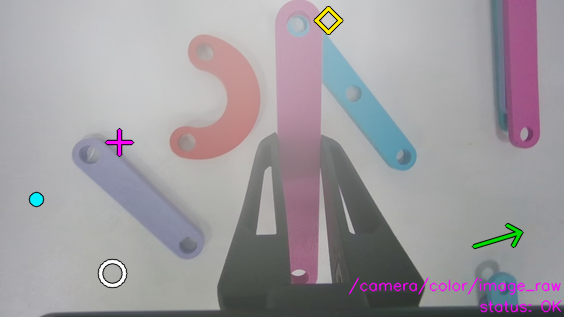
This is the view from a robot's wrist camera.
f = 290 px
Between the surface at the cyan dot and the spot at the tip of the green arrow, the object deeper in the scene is the spot at the tip of the green arrow.
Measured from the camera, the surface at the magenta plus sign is 15.8 cm away.
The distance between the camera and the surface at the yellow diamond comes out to 17.0 cm.
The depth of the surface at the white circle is 16.2 cm.
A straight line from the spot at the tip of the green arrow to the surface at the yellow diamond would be 19.7 cm long.
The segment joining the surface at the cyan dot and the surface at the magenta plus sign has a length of 5.3 cm.
